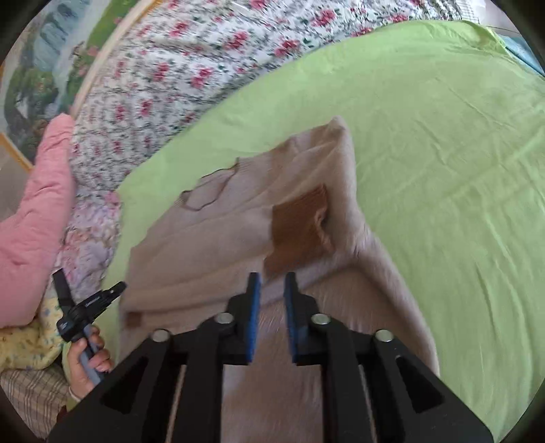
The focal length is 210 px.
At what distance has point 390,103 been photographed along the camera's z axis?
0.679 ft

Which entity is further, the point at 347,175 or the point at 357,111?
the point at 357,111

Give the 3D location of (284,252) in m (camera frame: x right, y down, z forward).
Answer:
(0.013, 0.024, 0.180)

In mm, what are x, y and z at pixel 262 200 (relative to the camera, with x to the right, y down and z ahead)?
(-9, -29, 254)

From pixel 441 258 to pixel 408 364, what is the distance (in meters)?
0.10

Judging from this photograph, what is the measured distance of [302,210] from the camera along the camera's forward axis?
18.9 cm

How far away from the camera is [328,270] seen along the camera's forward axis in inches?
6.01

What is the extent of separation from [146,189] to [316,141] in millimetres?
473

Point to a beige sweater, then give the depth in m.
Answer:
[238, 232], 0.241 m

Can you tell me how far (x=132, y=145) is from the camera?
0.47m

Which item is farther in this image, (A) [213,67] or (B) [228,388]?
(A) [213,67]

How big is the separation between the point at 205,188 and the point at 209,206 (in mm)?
46

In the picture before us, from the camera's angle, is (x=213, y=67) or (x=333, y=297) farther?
(x=213, y=67)

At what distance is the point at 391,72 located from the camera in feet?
0.76

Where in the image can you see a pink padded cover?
(37, 211)

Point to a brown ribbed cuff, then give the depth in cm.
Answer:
(300, 228), 18.1 cm

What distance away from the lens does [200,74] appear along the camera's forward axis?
0.33m

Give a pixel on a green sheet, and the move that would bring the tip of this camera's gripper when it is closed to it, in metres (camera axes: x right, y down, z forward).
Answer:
[442,153], offset (0.166, -0.105, 0.012)

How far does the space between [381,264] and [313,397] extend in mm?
106

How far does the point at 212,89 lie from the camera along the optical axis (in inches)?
14.24

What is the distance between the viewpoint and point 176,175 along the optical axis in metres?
0.46

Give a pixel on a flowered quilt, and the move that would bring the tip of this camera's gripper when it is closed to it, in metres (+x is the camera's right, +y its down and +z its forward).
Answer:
(177,85), offset (-0.200, -0.336, 0.218)
